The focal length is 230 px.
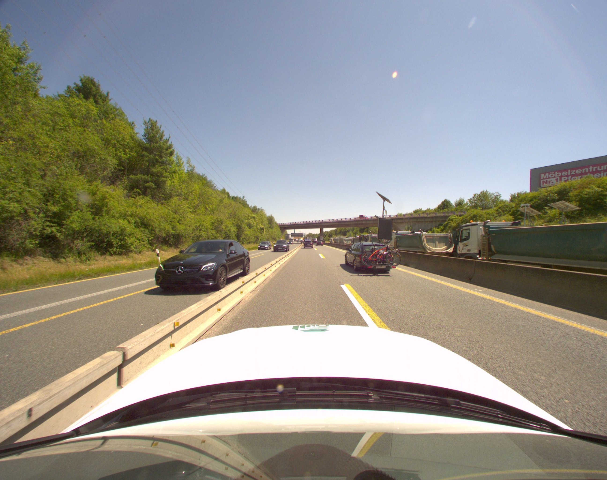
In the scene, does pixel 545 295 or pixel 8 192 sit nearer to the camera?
pixel 545 295

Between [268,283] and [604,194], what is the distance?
45.5 m

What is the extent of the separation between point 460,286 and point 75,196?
17917 millimetres

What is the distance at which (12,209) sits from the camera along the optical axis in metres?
9.04

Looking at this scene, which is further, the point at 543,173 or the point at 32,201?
the point at 543,173

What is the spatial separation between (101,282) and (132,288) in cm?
224

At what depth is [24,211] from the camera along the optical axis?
9.39 meters

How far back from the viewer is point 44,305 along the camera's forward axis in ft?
17.8

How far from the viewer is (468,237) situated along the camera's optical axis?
14.0 m

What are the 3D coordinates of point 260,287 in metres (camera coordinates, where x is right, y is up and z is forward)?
(-1.53, -1.57, 7.44)

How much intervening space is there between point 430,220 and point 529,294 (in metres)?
63.4

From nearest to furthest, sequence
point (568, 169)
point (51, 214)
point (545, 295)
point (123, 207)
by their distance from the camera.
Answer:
1. point (545, 295)
2. point (51, 214)
3. point (123, 207)
4. point (568, 169)

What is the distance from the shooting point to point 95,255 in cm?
1361

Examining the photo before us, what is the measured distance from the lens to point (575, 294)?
5066 mm

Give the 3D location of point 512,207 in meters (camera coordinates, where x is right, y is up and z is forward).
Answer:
(39.45, 6.02, 43.75)

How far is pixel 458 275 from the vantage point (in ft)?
29.2

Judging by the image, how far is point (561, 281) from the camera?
5404 millimetres

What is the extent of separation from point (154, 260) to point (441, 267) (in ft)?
52.7

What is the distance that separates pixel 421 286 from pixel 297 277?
15.2 feet

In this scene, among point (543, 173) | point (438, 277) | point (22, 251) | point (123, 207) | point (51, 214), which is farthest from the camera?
point (543, 173)

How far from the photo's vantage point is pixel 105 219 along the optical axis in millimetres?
13276

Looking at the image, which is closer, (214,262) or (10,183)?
(214,262)

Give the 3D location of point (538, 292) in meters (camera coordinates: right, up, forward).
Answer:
(5.92, -1.37, 5.84)
